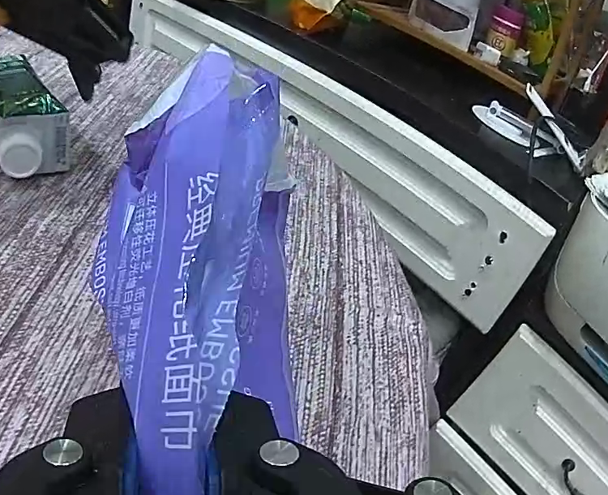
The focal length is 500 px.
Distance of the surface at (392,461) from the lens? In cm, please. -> About 22.4 cm from the camera.
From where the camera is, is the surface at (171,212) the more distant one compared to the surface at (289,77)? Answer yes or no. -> No.
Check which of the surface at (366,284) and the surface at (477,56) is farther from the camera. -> The surface at (477,56) is the more distant one.
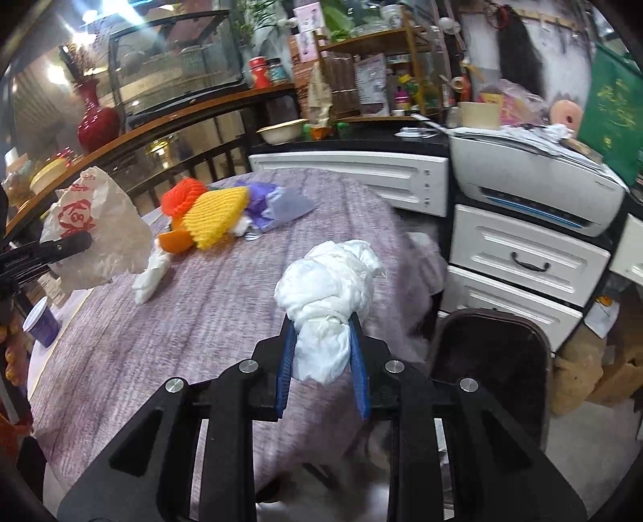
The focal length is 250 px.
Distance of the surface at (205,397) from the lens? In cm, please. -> About 6.5 cm from the camera.
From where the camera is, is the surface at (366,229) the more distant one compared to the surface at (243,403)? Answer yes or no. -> Yes.
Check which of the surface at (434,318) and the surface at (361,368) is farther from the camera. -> The surface at (434,318) is the more distant one.
